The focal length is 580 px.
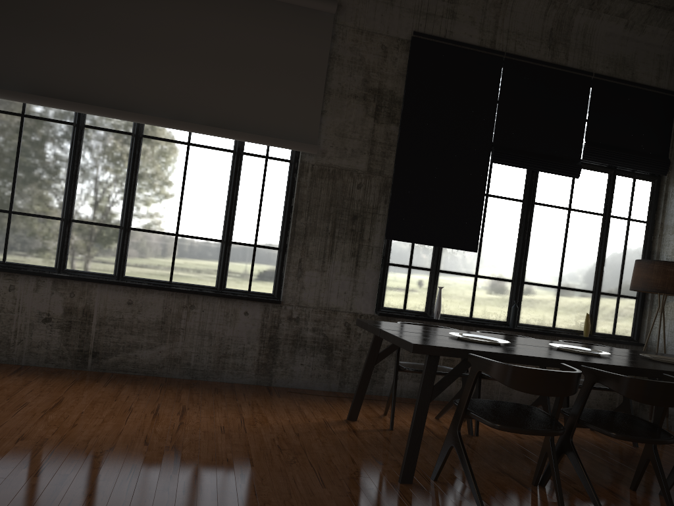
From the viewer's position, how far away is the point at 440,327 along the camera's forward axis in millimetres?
6291

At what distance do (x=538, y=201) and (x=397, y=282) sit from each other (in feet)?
7.16

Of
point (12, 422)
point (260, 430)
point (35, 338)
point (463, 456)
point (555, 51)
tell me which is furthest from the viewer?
point (555, 51)

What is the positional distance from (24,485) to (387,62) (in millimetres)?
5712

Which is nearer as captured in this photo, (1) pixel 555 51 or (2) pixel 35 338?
(2) pixel 35 338

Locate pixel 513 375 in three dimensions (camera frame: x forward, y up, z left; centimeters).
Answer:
(378, -67, -114)

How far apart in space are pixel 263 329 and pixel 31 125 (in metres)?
3.32

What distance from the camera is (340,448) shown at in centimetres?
479

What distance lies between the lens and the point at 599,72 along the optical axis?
7577 mm

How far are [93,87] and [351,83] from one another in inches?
113

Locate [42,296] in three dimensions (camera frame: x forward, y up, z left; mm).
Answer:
(6220, -259, 3141)

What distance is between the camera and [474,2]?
716cm

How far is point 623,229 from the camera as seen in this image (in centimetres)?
785

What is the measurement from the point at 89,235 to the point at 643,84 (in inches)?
284

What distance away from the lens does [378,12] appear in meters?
6.91

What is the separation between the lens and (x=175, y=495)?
11.4ft

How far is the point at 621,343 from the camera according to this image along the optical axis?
7729mm

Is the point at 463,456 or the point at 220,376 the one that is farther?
the point at 220,376

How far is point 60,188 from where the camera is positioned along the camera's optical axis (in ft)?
20.7

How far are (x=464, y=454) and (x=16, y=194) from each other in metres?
5.26

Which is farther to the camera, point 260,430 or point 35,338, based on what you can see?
point 35,338

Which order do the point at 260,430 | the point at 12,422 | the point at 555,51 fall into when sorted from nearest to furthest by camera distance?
the point at 12,422 → the point at 260,430 → the point at 555,51

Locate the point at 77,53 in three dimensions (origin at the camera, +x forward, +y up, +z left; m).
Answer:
(6.18, 2.32, 2.75)
